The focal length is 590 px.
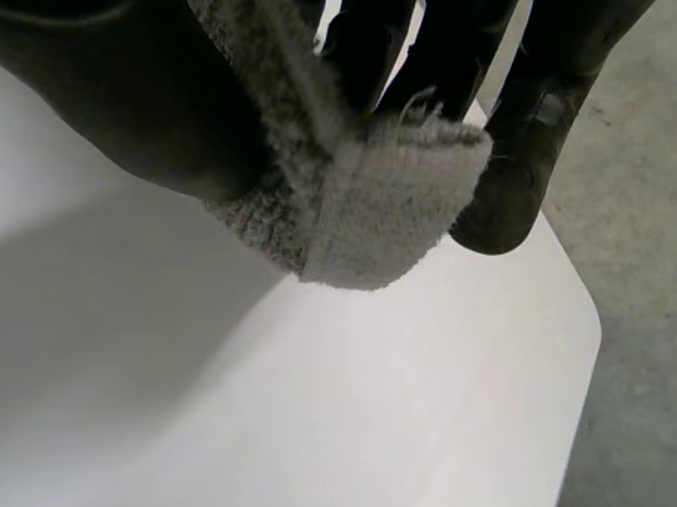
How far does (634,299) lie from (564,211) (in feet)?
0.443

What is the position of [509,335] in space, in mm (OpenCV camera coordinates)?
(153, 74, 538)

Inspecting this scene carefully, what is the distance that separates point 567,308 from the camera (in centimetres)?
67.6

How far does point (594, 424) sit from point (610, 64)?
0.475m

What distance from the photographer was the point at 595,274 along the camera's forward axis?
735 mm

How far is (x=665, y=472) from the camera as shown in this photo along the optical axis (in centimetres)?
79.5

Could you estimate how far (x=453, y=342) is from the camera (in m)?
0.457

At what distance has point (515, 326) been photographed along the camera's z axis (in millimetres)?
555

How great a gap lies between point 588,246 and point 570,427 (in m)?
0.250

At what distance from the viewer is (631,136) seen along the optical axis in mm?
657

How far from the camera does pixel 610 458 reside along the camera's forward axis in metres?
0.827

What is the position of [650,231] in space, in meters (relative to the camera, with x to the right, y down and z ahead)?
(0.355, -0.025, 0.686)

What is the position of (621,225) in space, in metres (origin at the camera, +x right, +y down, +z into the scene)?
(0.328, -0.033, 0.699)

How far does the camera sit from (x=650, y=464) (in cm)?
80.1

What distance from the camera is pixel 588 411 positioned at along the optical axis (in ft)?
2.675
